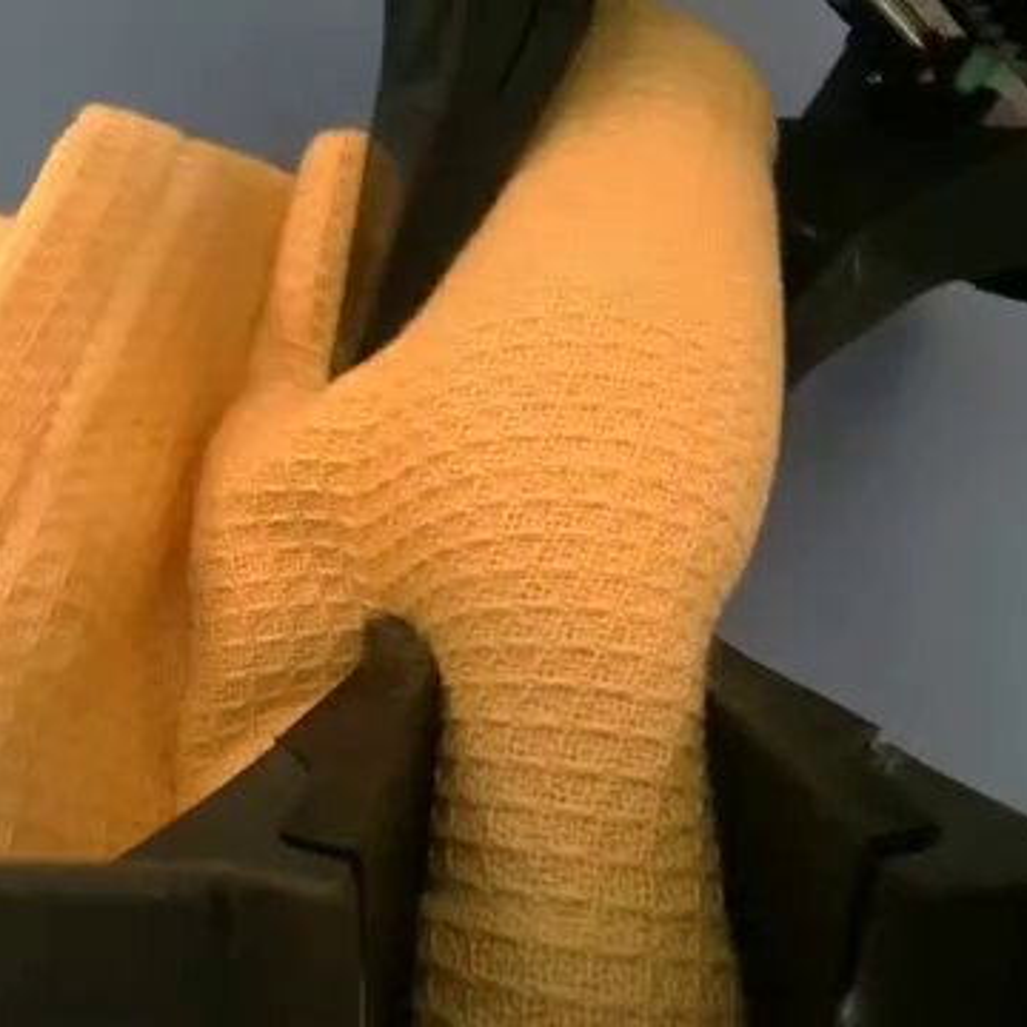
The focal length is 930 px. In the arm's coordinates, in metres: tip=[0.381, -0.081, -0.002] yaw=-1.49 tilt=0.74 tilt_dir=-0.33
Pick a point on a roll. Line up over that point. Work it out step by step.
Roll: pixel (537, 514)
Spot straight below the gripper: (544, 687)
Gap right in the image ≈ -0.012 m
Gap up in the image ≈ 0.011 m
Image right, in the arm's axes = (cos(yaw), sin(yaw)) = (cos(-1.49), sin(-1.49)) = (0.081, -0.997)
Image up, in the arm's axes = (-sin(yaw), cos(yaw)) = (0.997, 0.081)
Move = gap right · image right + gap up · image up = -0.012 · (0.081, -0.997) + 0.011 · (0.997, 0.081) = (0.010, 0.013) m
Target = tip + move = (0.381, -0.081) + (0.010, 0.013) = (0.391, -0.068) m
Distance to move = √(0.010² + 0.013²) = 0.016 m
Lined up already (within 0.02 m)? 0.016 < 0.02, so yes
